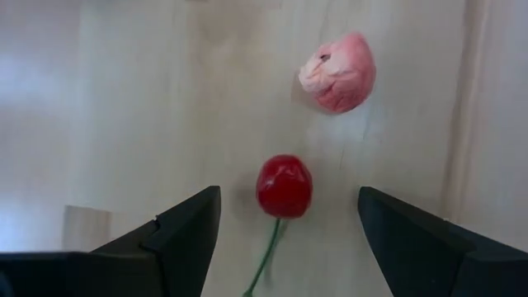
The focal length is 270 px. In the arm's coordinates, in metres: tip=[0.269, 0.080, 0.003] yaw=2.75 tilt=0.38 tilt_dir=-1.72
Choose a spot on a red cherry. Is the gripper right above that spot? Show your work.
Red cherry: pixel (285, 186)
Where the gripper would land: (291, 197)
Error right in the picture ≈ -0.002 m
Error up in the picture ≈ 0.007 m
Picture right, in the arm's axes = (cos(yaw), sin(yaw)) = (cos(2.75), sin(2.75)) = (-0.924, 0.382)
Picture up, in the arm's axes = (-sin(yaw), cos(yaw)) = (-0.382, -0.924)
Move = error right * picture right + error up * picture up = -0.002 * (-0.924, 0.382) + 0.007 * (-0.382, -0.924) = (-0.001, -0.007) m
New position = tip + move = (0.269, 0.080) + (-0.001, -0.007) = (0.268, 0.073) m
Distance to move = sqrt((-0.001)^2 + (-0.007)^2) = 0.007 m
Lined up (within 0.02 m)? 0.007 < 0.02, so yes
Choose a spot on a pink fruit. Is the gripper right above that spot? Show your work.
Pink fruit: pixel (339, 72)
Where the gripper would land: (291, 197)
Error right in the picture ≈ 0.017 m
Error up in the picture ≈ 0.046 m
Picture right, in the arm's axes = (cos(yaw), sin(yaw)) = (cos(2.75), sin(2.75)) = (-0.924, 0.382)
Picture up, in the arm's axes = (-sin(yaw), cos(yaw)) = (-0.382, -0.924)
Move = error right * picture right + error up * picture up = 0.017 * (-0.924, 0.382) + 0.046 * (-0.382, -0.924) = (-0.033, -0.036) m
New position = tip + move = (0.269, 0.080) + (-0.033, -0.036) = (0.236, 0.044) m
Distance to move = sqrt((-0.033)^2 + (-0.036)^2) = 0.049 m
Lined up (within 0.02 m)? 0.049 >= 0.02, so no
